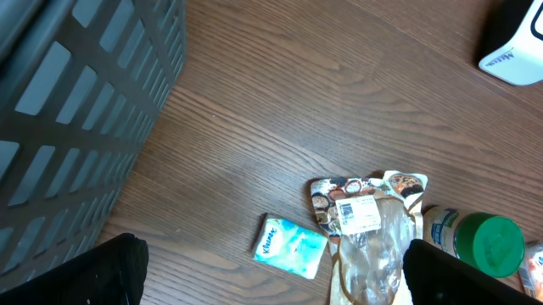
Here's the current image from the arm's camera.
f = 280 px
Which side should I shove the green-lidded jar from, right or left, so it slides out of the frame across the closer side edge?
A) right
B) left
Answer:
B
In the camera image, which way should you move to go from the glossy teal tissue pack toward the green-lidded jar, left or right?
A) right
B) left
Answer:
A
